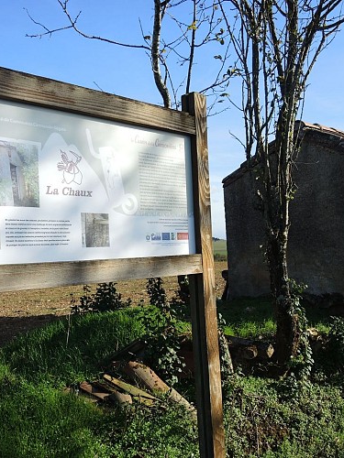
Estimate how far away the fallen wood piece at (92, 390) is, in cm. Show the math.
Edges: (80, 383), (106, 397)
True size: about 26.3 cm
Apparent size = sqrt((106 - 80)^2 + (397 - 383)^2) = 30 px
Focal length: about 510 px
Depth = focal length * true size / apparent size = 510 * 26.3 / 30 = 447.1 cm
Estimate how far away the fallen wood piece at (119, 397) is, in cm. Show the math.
Edges: (109, 396), (132, 402)
True size: about 20.5 cm
Apparent size = sqrt((132 - 109)^2 + (402 - 396)^2) = 24 px
Depth = focal length * true size / apparent size = 510 * 20.5 / 24 = 435.6 cm
